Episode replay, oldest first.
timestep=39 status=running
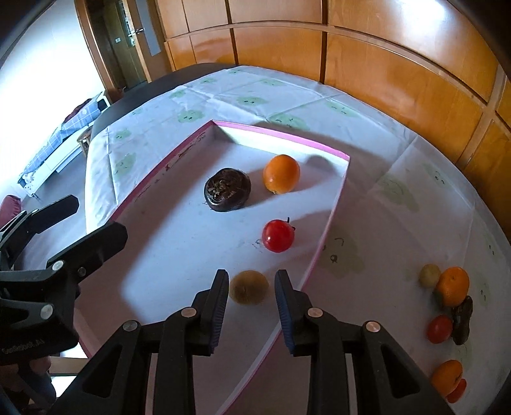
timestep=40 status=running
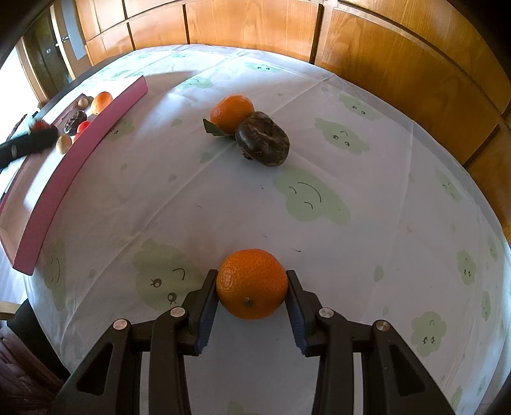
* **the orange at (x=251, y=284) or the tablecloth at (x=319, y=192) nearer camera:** The orange
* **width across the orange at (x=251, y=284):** 38 millimetres
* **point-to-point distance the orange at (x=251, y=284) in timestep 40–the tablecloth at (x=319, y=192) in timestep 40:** 101 millimetres
